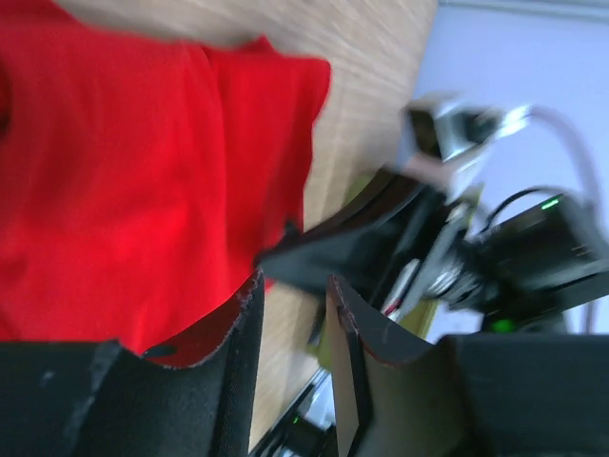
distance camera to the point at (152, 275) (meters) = 0.233
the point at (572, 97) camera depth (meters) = 0.615
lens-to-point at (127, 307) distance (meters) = 0.221
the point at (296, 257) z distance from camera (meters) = 0.238
